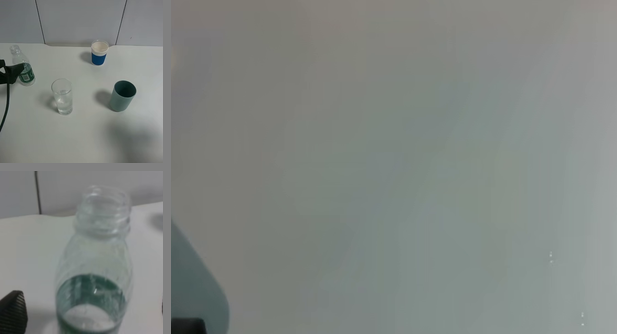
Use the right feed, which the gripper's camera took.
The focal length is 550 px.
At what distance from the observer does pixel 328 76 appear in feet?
1.807

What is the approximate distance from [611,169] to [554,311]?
0.142 metres

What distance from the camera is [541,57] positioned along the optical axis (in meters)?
0.547

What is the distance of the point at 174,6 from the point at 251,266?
363 mm

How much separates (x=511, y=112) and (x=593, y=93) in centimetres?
8.1

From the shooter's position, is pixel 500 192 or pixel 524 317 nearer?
pixel 524 317

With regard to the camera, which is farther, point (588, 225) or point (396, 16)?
point (396, 16)

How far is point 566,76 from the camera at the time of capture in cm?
52.4

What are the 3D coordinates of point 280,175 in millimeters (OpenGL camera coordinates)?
(-95, -8, -474)

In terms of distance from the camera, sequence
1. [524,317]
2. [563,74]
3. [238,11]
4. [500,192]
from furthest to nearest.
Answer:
[238,11] > [563,74] > [500,192] > [524,317]

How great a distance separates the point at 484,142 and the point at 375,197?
0.107 metres

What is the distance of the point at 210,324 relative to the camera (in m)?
0.360

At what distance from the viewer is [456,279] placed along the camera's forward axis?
389mm

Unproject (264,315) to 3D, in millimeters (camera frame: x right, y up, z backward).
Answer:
(-89, -103, -389)

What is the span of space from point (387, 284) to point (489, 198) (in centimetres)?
10.7

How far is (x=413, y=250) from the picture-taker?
0.410m

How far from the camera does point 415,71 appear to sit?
1.799 feet

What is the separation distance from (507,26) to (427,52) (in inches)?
3.63

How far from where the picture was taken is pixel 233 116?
1.722 ft

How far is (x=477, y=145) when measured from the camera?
476mm

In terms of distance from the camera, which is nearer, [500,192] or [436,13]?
[500,192]

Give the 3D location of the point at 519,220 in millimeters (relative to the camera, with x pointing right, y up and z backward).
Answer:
(96, -41, -417)

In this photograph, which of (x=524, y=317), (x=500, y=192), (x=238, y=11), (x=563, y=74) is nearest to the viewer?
(x=524, y=317)
